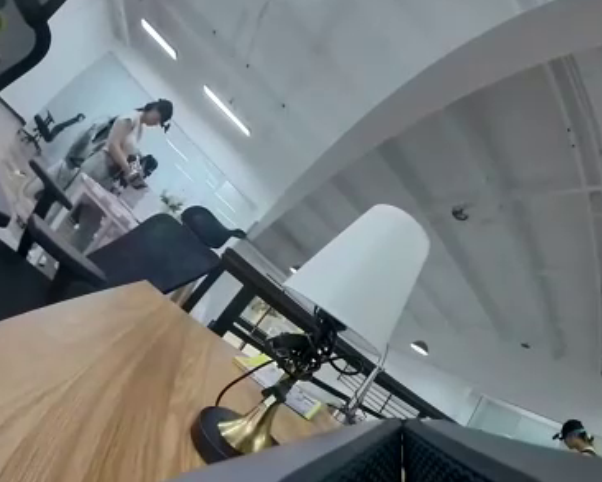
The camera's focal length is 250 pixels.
the spot at x=591, y=209 depth estimate (meters) ... 1.4
the spot at x=551, y=305 camera distance (meters) ... 2.5
depth to the spot at x=291, y=313 (meters) ... 1.1
farther target (the spot at x=201, y=221, the spot at x=463, y=122) ... spot at x=463, y=122
the spot at x=313, y=166 observed depth (meters) ... 2.5
the spot at x=502, y=89 depth (from camera) (meters) ... 1.7
3D distance between the spot at x=313, y=166 and the spot at x=291, y=313 (meters) ... 1.8
